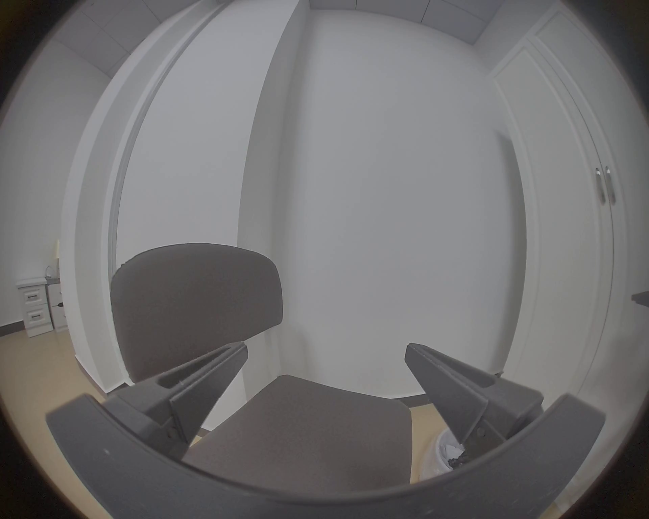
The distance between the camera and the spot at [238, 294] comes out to 13.0 inches.
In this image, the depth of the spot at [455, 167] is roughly 26.0 inches.
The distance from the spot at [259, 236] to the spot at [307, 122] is 22.6 inches.
